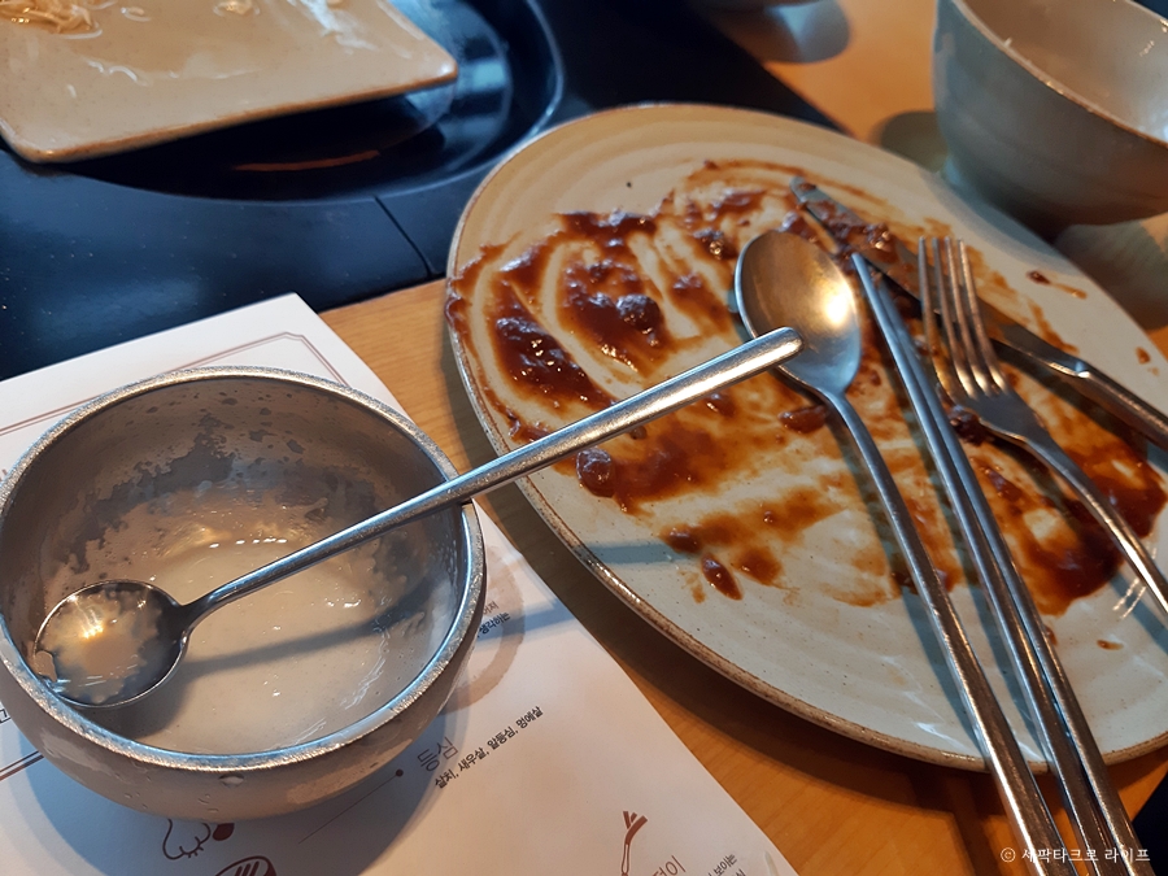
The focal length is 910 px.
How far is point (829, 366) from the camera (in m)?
0.23
